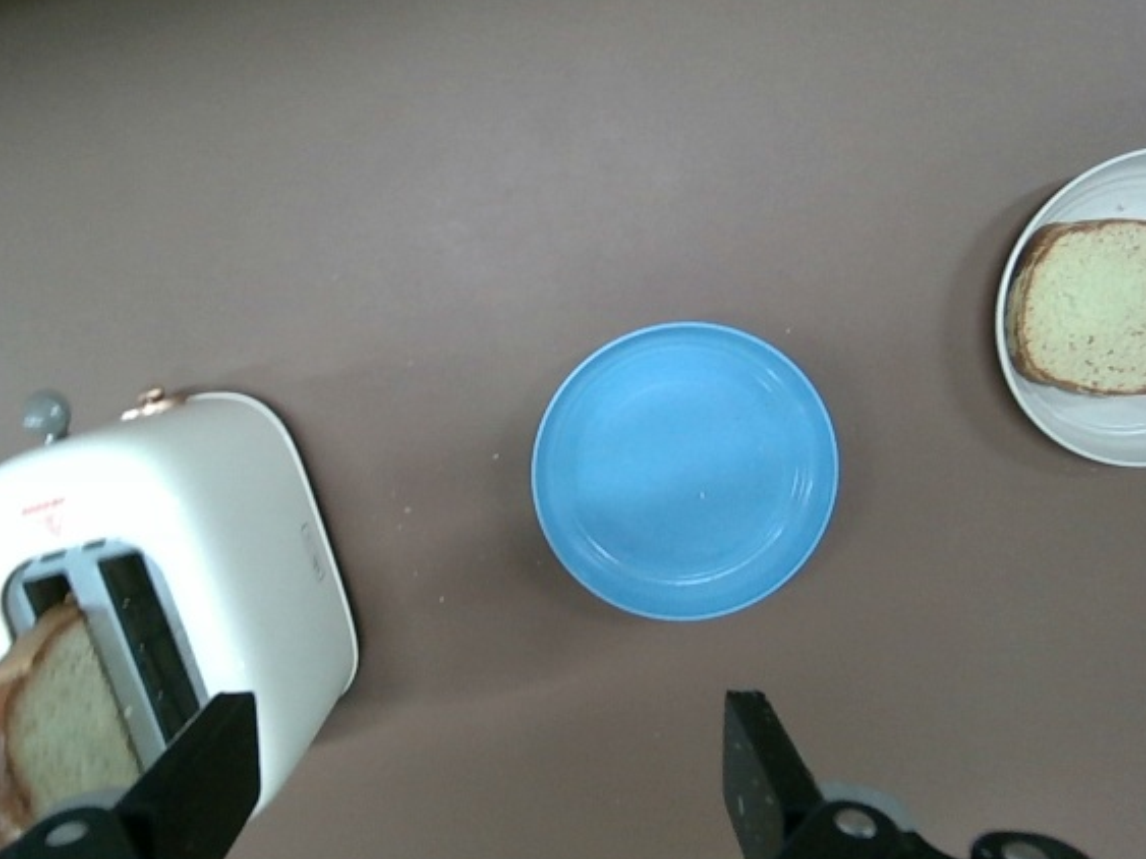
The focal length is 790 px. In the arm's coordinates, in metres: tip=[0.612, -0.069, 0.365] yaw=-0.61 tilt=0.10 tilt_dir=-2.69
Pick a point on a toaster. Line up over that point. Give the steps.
Toaster: at (174, 518)
Spot straight below the gripper: (554, 411)
Offset right in the picture: about -0.184 m
Offset up in the picture: about -0.026 m
Picture right, in the arm's axes = (cos(yaw), sin(yaw)) = (cos(-0.61), sin(-0.61)) = (0.820, -0.573)
Picture up, in the arm's axes = (-sin(yaw), cos(yaw)) = (0.573, 0.820)
Move = offset right * picture right + offset up * picture up = -0.184 * (0.820, -0.573) + (-0.026) * (0.573, 0.820) = (-0.166, 0.084) m
New position = tip + move = (0.612, -0.069) + (-0.166, 0.084) = (0.446, 0.015) m
Distance to move = sqrt((-0.166)^2 + 0.084^2) = 0.186 m
Lined up already (within 0.02 m)? 0.186 >= 0.02, so no
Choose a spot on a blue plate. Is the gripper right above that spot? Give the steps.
Blue plate: at (684, 452)
Spot straight below the gripper: (554, 411)
Offset right in the picture: about 0.086 m
Offset up in the picture: about -0.033 m
Picture right, in the arm's axes = (cos(yaw), sin(yaw)) = (cos(-0.61), sin(-0.61)) = (0.820, -0.573)
Picture up, in the arm's axes = (-sin(yaw), cos(yaw)) = (0.573, 0.820)
Move = offset right * picture right + offset up * picture up = 0.086 * (0.820, -0.573) + (-0.033) * (0.573, 0.820) = (0.052, -0.076) m
New position = tip + move = (0.612, -0.069) + (0.052, -0.076) = (0.664, -0.145) m
Distance to move = sqrt(0.052^2 + (-0.076)^2) = 0.092 m
Lined up (within 0.02 m)? 0.092 >= 0.02, so no
